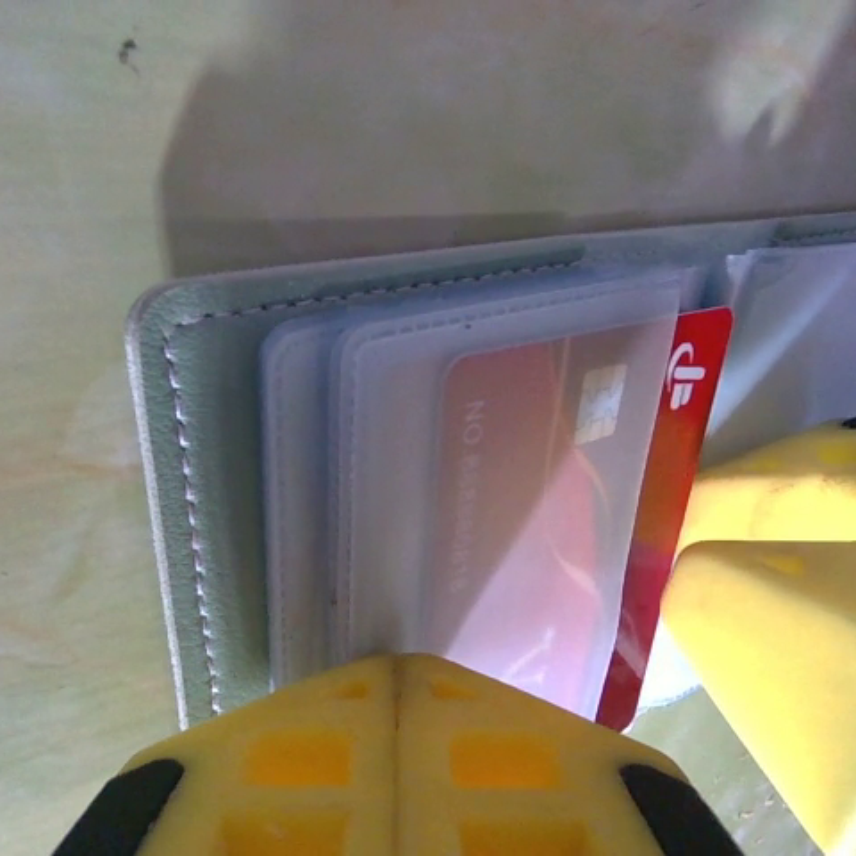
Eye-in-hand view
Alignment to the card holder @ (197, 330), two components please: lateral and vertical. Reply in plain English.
Go 0.020 m to the left and 0.047 m up.
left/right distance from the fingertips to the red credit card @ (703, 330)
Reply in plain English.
My estimate is 0.044 m to the right.
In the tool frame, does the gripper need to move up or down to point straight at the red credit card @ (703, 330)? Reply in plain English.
In the gripper's frame, the vertical direction toward the red credit card @ (703, 330) is up.
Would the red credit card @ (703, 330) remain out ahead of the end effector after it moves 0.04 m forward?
no
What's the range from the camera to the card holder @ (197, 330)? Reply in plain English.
Around 0.070 m.
